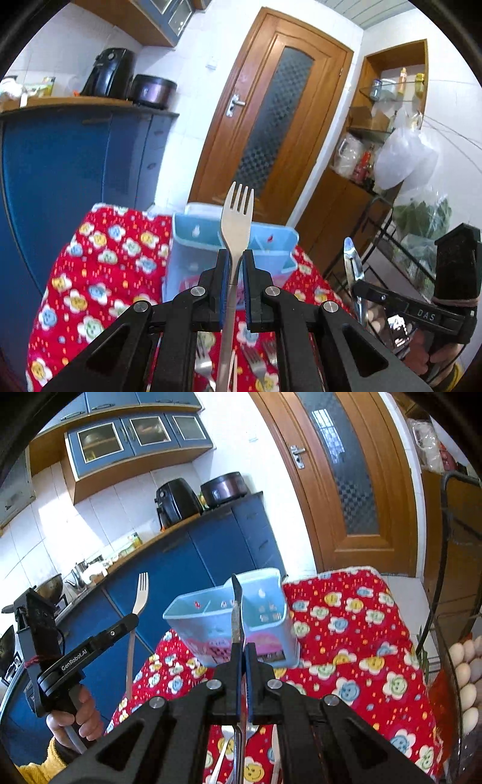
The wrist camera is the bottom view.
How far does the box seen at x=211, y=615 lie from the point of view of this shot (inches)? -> 9.3 in
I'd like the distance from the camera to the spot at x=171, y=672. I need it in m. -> 0.361 m
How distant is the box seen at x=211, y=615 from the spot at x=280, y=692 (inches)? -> 6.8 in
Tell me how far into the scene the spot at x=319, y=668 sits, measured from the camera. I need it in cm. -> 24.0 cm
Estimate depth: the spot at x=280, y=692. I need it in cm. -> 7.4 cm
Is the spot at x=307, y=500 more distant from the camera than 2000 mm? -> No
